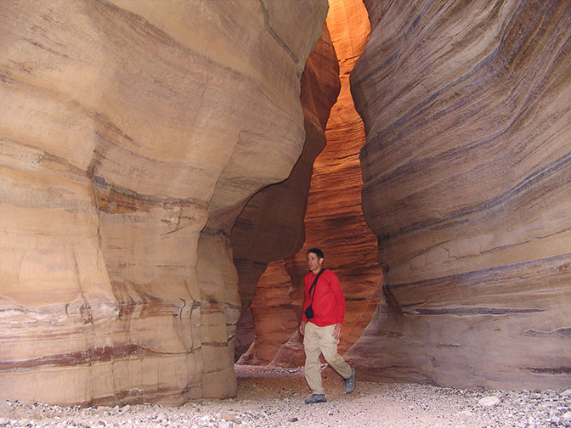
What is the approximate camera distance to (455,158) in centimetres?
575

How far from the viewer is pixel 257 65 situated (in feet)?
16.6

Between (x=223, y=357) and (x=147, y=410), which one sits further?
(x=223, y=357)

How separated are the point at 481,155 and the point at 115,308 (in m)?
4.12

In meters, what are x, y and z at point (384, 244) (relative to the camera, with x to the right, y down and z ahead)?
(1.53, 0.48, 7.44)

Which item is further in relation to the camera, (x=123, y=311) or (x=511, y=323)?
(x=511, y=323)

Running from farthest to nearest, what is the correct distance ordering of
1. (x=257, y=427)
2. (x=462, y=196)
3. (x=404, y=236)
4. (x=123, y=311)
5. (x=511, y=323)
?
(x=404, y=236) → (x=462, y=196) → (x=511, y=323) → (x=123, y=311) → (x=257, y=427)

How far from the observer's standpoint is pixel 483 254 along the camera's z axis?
17.2 ft

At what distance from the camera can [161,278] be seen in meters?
4.50

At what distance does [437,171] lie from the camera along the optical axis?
6.01 metres

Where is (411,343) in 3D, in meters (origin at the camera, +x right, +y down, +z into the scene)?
(1.61, 1.65, 6.14)

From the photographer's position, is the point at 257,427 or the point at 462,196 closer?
the point at 257,427

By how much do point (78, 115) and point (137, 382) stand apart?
2.14 metres

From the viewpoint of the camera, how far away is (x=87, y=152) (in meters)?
3.83

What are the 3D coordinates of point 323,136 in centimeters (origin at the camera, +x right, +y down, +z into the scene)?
(82, -169, 1048)

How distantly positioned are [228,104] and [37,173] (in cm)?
199

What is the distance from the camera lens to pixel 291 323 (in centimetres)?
1378

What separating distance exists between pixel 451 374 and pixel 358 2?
11114 mm

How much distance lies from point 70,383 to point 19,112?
192cm

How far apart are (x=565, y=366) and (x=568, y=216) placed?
125 centimetres

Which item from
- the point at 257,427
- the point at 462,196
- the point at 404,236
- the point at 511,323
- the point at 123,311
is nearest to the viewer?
the point at 257,427

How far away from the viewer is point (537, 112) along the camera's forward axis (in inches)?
180

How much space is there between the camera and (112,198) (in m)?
4.20
